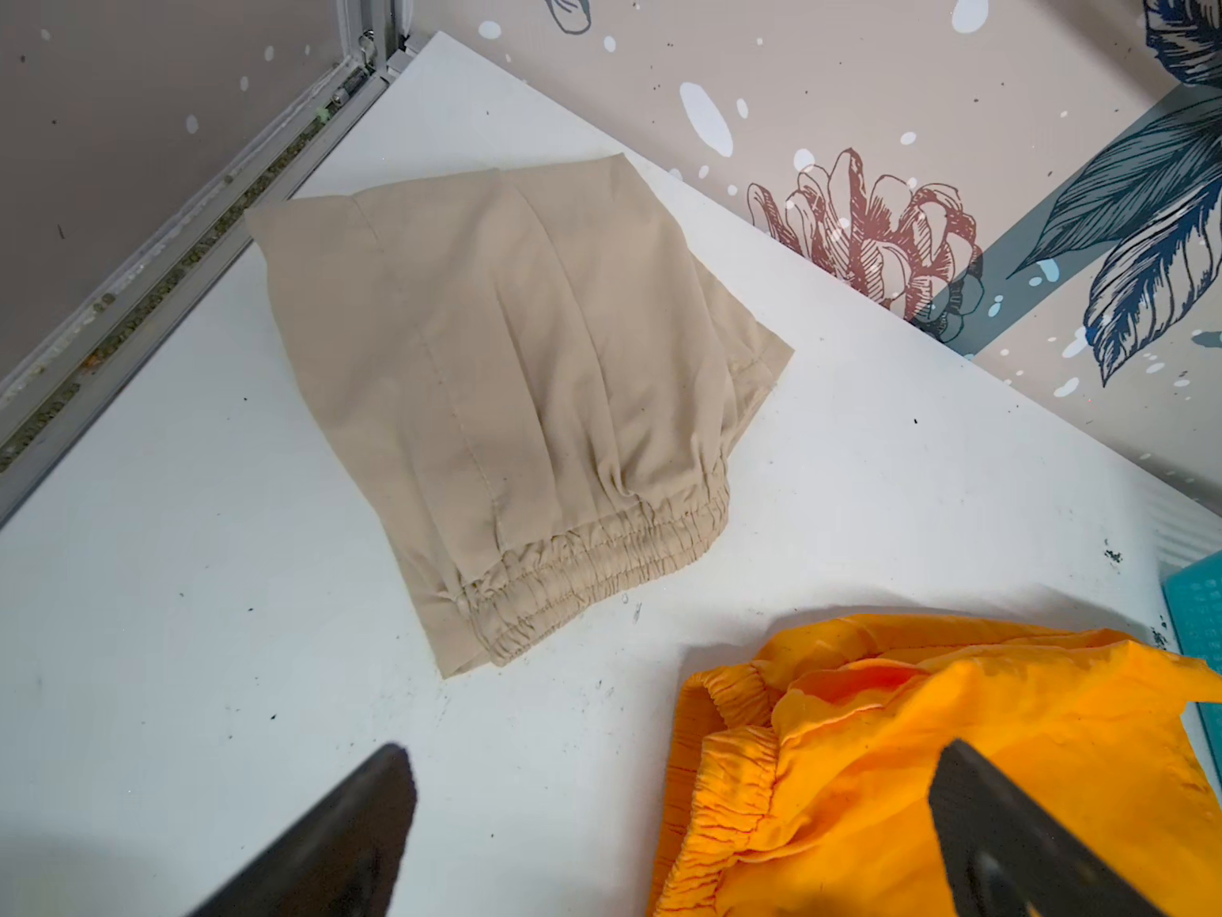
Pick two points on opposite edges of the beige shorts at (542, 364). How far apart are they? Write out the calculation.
Physical size ≈ 24.8 cm
Edge pixels: (448, 176), (650, 578)
Apparent size = √((650 − 448)² + (578 − 176)²) = 450 px
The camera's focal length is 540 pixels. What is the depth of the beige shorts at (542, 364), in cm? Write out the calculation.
Distance from the camera = focal length × physical size ÷ apparent size = 540 × 24.8 ÷ 450 = 29.8 cm
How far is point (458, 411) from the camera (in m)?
0.273
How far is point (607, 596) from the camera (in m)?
0.303
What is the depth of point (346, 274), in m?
0.276
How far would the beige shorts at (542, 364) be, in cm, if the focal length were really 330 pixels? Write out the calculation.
Distance from the camera = focal length × physical size ÷ apparent size = 330 × 24.8 ÷ 450 = 18.2 cm
